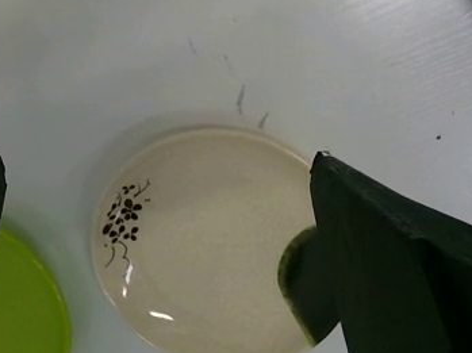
The horizontal direction the lime green plate seen at column 19, row 344 must move in the image to reach the cream plate seen at column 208, row 242 is right.
Vertical direction in the photo, the lime green plate seen at column 19, row 344 to the cream plate seen at column 208, row 242: up.
